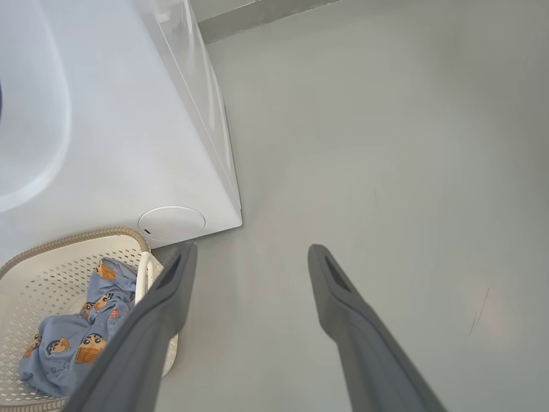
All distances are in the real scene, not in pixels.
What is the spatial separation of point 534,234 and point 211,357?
48.2 cm

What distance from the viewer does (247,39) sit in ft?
2.831

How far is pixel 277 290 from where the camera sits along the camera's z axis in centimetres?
43.1

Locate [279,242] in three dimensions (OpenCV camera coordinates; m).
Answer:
(0.010, 0.062, 0.473)

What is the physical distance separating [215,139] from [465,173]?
405 millimetres

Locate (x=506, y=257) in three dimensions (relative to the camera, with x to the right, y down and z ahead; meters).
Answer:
(0.312, 0.070, 0.400)

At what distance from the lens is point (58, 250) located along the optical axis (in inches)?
15.65

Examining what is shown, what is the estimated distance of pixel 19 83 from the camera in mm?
233

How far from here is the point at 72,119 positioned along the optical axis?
0.841 ft

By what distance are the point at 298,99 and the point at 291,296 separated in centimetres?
44.8

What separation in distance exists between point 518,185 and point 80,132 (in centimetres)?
60.3

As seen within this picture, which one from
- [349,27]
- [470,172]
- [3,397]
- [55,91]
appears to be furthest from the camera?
[349,27]

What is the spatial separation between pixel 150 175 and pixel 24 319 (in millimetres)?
344

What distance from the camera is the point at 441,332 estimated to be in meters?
0.366

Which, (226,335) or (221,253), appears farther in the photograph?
(221,253)

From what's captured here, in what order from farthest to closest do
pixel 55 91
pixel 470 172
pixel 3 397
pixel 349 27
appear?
1. pixel 349 27
2. pixel 470 172
3. pixel 3 397
4. pixel 55 91

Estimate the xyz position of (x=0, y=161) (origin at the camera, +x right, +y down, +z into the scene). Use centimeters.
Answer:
(-32.6, -5.3, 29.3)

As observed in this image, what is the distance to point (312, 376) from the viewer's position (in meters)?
0.363

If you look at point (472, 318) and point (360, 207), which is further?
point (360, 207)

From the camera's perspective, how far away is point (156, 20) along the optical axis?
0.237 m

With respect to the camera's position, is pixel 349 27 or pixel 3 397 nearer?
pixel 3 397

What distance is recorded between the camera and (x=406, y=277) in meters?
0.410

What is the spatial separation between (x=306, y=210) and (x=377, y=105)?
29.0cm
